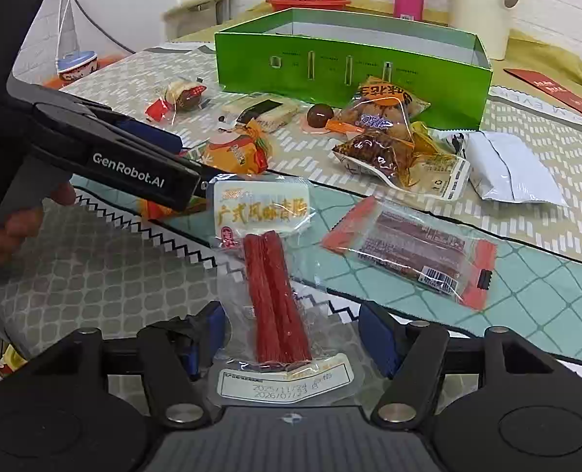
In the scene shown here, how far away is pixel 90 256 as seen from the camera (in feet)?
0.638

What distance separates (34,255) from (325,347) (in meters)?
0.187

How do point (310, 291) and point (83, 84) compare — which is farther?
point (83, 84)

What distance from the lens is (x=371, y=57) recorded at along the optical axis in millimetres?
287

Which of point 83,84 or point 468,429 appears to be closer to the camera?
point 468,429

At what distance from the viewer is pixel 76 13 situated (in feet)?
2.562

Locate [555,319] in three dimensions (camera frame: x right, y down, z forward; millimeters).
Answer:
(142, 47, 155)

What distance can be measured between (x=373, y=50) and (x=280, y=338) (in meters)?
0.260

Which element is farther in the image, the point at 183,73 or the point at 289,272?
the point at 183,73

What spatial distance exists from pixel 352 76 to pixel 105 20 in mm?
842

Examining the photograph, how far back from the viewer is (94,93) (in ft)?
1.352

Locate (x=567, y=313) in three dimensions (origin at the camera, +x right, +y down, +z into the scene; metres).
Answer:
(0.153, 0.045, 0.156)

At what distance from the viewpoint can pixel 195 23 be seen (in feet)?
2.584

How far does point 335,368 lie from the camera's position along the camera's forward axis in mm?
132

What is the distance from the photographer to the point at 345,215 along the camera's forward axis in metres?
0.217

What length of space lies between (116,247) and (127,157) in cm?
8.1

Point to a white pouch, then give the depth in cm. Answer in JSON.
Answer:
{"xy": [510, 165], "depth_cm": 22.0}

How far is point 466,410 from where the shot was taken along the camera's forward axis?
53mm
